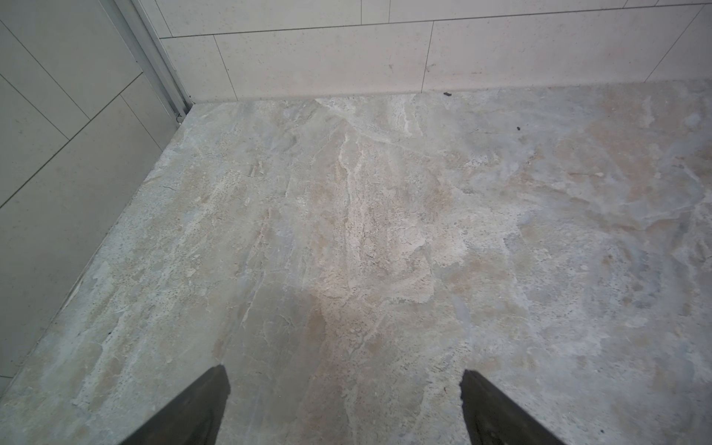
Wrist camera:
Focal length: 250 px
[request] What's the camera depth reading for the spot at 201,38?
[1] 53.9 cm [2] 83.9 cm [3] 22.2 cm [4] 34.6 cm
[reply] 4
[request] What's the camera depth reading for the spot at 76,84?
[1] 15.8 cm [2] 46.5 cm [3] 79.9 cm [4] 27.1 cm
[reply] 4
[request] What's the camera depth reading for the spot at 324,150?
[1] 55.0 cm [2] 30.2 cm
[reply] 2
[request] What's the camera depth reading for the spot at 514,71?
[1] 35.8 cm [2] 21.5 cm [3] 99.1 cm [4] 59.5 cm
[reply] 1
[request] What's the camera depth reading for the spot at 399,162?
[1] 28.2 cm [2] 43.5 cm
[reply] 1
